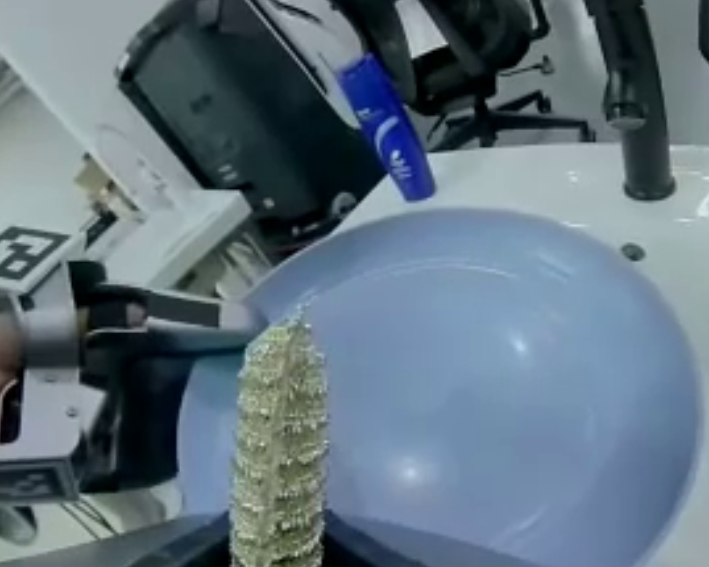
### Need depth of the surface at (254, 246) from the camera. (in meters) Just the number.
0.959

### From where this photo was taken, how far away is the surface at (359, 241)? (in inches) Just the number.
11.0

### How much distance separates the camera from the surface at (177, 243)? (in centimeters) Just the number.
87.5

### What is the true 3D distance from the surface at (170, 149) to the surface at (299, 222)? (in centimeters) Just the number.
65.6

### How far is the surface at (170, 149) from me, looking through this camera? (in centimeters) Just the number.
154.9

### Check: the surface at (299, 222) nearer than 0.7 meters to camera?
No

